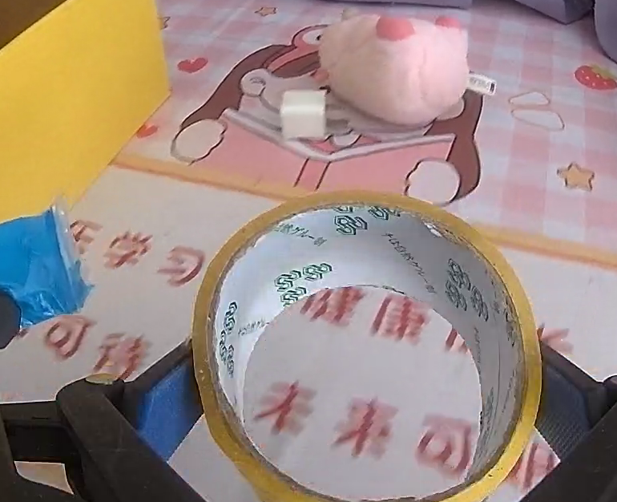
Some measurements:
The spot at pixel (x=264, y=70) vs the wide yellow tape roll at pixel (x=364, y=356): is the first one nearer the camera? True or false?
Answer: False.
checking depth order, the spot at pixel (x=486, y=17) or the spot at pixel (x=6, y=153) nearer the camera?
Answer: In the depth comparison of the spot at pixel (x=486, y=17) and the spot at pixel (x=6, y=153), the closer one is the spot at pixel (x=6, y=153).
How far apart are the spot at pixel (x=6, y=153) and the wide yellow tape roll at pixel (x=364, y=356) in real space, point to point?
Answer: The actual distance between the spot at pixel (x=6, y=153) and the wide yellow tape roll at pixel (x=364, y=356) is close to 21.5 cm.
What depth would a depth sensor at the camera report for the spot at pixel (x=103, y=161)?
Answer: The depth of the spot at pixel (x=103, y=161) is 38.2 cm.
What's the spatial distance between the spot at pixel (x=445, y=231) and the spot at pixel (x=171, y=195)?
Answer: In the real scene, the spot at pixel (x=445, y=231) and the spot at pixel (x=171, y=195) are separated by 25.4 cm, point to point.
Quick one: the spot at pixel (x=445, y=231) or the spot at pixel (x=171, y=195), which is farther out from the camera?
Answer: Between the spot at pixel (x=171, y=195) and the spot at pixel (x=445, y=231), the one lying at greater depth is the spot at pixel (x=171, y=195).
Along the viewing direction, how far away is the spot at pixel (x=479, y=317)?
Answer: From the viewpoint of this photo, the spot at pixel (x=479, y=317) is 14.3 cm away.
